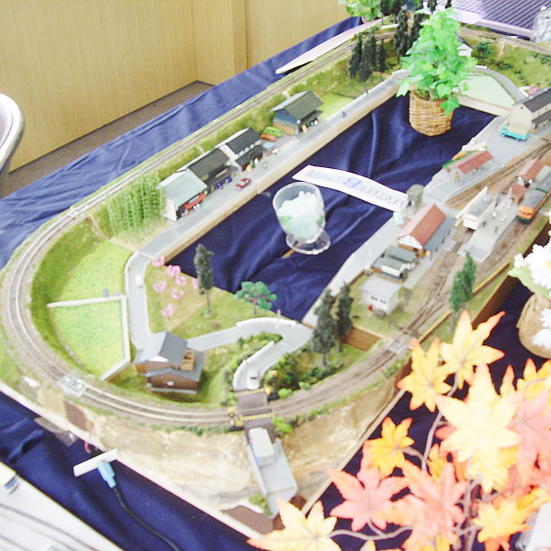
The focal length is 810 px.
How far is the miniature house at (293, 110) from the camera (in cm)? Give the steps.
Edge pixels: (273, 126), (318, 97)
True size ≈ 9.2 cm
Size in pixels = √((318 − 273)² + (126 − 97)²) = 54 px
Distance = focal length × true size ÷ size in pixels = 810 × 9.2 ÷ 54 = 138.0 cm
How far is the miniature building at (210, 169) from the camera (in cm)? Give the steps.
Edge pixels: (198, 178), (227, 156)
True size ≈ 6.0 cm
Size in pixels = √((227 − 198)² + (178 − 156)²) = 36 px
Distance = focal length × true size ÷ size in pixels = 810 × 6.0 ÷ 36 = 135.0 cm
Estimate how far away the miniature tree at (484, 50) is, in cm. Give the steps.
Edge pixels: (480, 41), (480, 63)
True size ≈ 4.8 cm
Size in pixels = 63 − 41 = 22 px
Distance = focal length × true size ÷ size in pixels = 810 × 4.8 ÷ 22 = 176.7 cm
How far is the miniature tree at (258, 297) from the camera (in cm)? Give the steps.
Edge pixels: (241, 282), (271, 310)
True size ≈ 5.3 cm
Size in pixels = √((271 − 241)² + (310 − 282)²) = 41 px
Distance = focal length × true size ÷ size in pixels = 810 × 5.3 ÷ 41 = 104.7 cm
